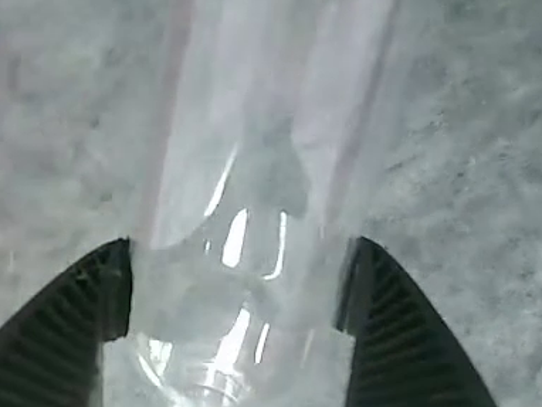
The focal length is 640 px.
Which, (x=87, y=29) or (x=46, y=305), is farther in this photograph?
(x=87, y=29)

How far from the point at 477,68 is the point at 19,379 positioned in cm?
11.9

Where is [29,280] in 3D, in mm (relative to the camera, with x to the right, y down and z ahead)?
(-79, 25, 208)

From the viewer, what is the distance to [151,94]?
0.173 meters

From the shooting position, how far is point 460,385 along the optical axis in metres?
0.097

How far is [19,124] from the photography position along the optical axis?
18.7 cm

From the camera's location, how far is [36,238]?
0.202 meters

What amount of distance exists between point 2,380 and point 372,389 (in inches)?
2.13

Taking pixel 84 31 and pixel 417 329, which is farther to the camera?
pixel 84 31

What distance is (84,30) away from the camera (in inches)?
6.76

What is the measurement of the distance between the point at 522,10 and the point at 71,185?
0.431 ft

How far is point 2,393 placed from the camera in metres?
0.090

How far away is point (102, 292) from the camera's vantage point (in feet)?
0.380

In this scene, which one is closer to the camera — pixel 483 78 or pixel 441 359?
pixel 441 359

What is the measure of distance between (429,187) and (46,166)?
11.1 centimetres

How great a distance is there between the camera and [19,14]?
0.175m

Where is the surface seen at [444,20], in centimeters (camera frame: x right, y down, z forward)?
(4.1, -4.3, 15.1)
